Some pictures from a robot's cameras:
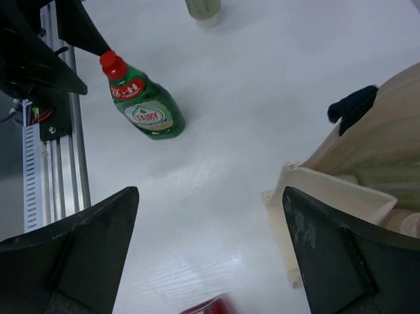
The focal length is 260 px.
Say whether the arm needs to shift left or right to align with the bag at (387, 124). right
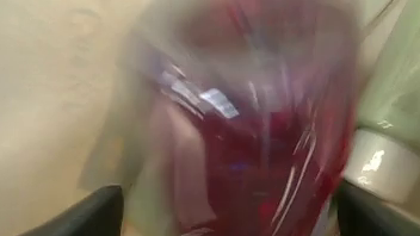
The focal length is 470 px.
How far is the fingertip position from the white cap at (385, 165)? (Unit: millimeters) 175
